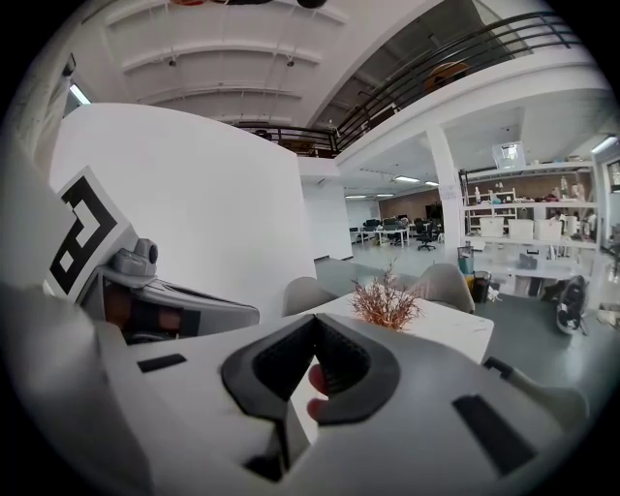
So how far away from us is the dried reddish plant at (387, 305) in this picture? Roughly is fine. Along the camera's viewing axis, the dried reddish plant at (387, 305) is 0.3m out.
Report the point-to-point distance between point (352, 270) and the dried reddish plant at (387, 305). Roughly is fine. Point (352, 270) and the dried reddish plant at (387, 305) sit about 3.2m from each other.
Judging from the image, how far is point (342, 158) from point (344, 223)? Roughly is fine. The segment joining point (342, 158) and point (344, 223) has a length of 2.2m.
What depth would a depth sensor at the camera report for point (306, 295)? Roughly is fine. From where the picture was taken, point (306, 295) is about 1.0m away.
Tell me the distance from the viewpoint to point (342, 158). Roughly is fine. The camera's distance to point (342, 158) comes out to 3.2m.
